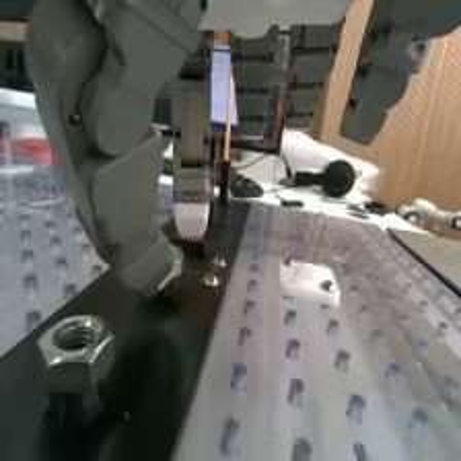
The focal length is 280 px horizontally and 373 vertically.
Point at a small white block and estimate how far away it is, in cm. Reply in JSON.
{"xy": [309, 282], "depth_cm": 18.4}
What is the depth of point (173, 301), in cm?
14.5
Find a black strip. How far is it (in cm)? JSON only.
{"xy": [155, 402], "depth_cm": 9.3}
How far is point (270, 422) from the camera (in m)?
0.100
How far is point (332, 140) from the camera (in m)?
2.331
